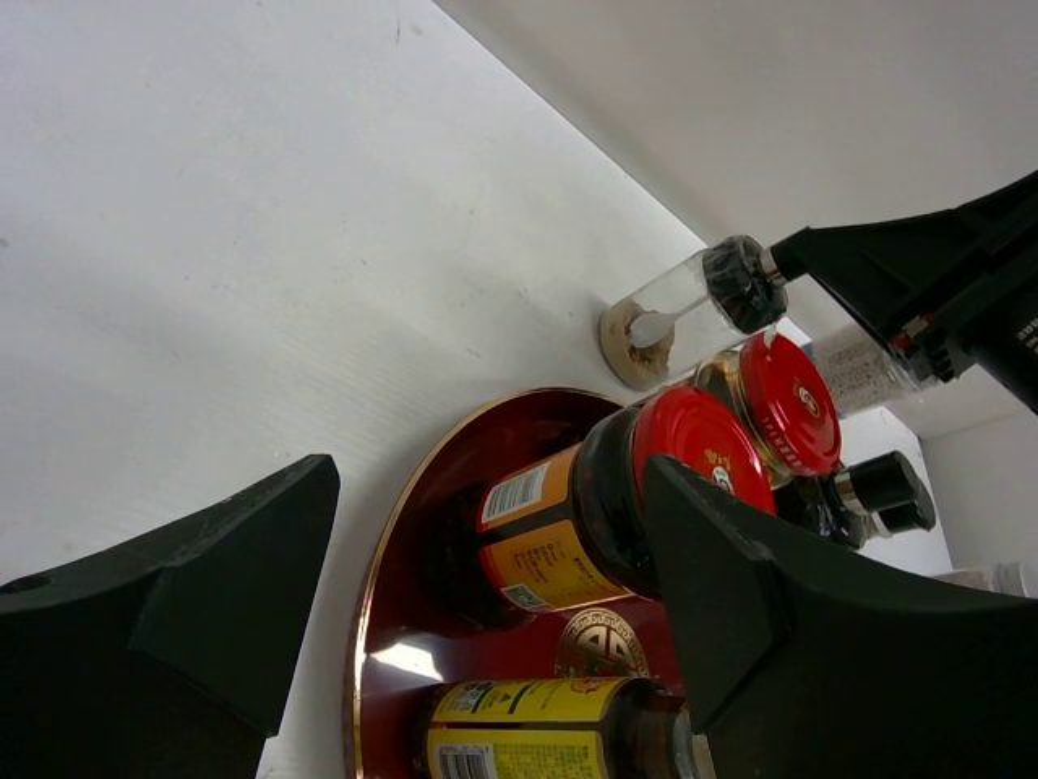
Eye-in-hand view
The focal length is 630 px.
(1) I'm about to grab the black cap at pixel (884, 482). How wide is it? Use a full sentence.
Solution: The black cap at pixel (884, 482) measures 0.031 m across.
(2) The dark red plate or the red-capped jar at pixel (553, 539): which one is farther away from the camera? Use a full sentence.
Solution: Between the dark red plate and the red-capped jar at pixel (553, 539), the one lying at greater depth is the dark red plate.
(3) How far away does the black cap at pixel (884, 482) sit from the point where this was shot? Use a full sentence.
Solution: In this image, the depth of the black cap at pixel (884, 482) is roughly 0.298 m.
